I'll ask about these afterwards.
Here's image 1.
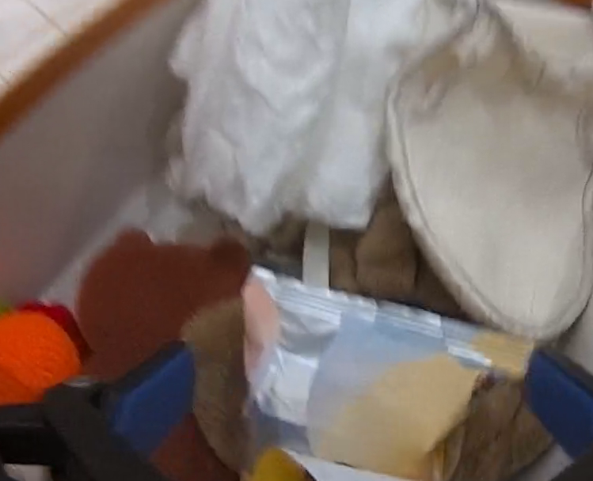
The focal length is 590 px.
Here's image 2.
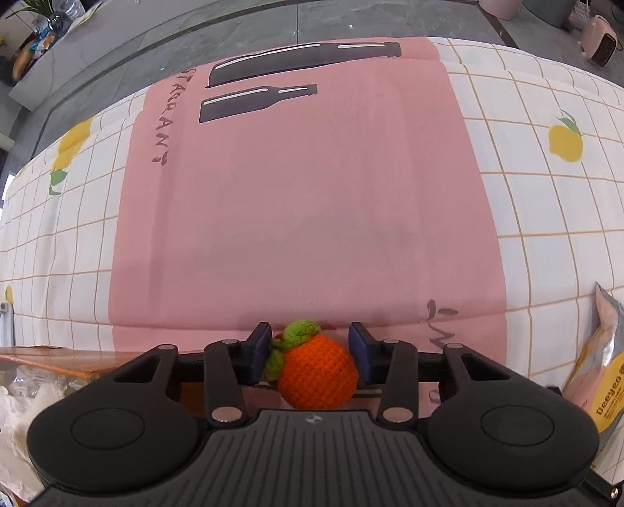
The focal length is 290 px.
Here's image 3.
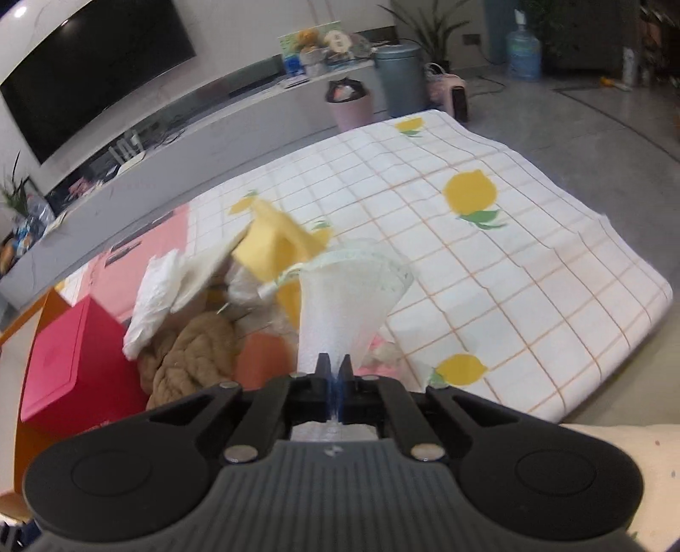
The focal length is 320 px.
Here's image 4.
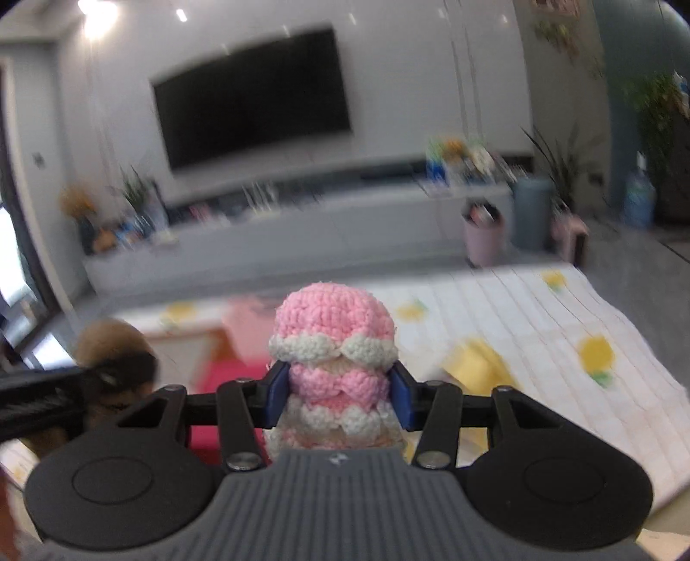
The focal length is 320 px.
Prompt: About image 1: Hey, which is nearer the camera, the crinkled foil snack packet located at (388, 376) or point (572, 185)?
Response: crinkled foil snack packet located at (388, 376)

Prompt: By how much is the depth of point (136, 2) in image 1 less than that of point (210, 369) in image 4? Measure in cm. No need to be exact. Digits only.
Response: 15

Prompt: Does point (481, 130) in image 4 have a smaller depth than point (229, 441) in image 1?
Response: Nope.

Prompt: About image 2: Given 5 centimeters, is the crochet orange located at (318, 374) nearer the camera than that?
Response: Nope.

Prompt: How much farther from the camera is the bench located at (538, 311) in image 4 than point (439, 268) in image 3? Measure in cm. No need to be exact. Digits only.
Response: 20

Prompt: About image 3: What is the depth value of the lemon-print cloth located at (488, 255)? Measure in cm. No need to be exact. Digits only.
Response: 30

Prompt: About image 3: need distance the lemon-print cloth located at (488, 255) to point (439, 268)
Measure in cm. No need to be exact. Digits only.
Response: 6

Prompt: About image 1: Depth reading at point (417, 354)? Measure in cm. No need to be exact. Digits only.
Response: 17

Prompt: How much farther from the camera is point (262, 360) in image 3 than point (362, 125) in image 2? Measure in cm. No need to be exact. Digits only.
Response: 3

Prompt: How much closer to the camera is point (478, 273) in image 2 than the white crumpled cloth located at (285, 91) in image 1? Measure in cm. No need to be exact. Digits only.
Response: 5

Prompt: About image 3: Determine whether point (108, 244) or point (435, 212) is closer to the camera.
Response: point (435, 212)

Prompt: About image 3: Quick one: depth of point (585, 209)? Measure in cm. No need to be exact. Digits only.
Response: 30

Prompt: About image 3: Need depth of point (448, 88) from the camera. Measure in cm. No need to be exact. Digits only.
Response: 118

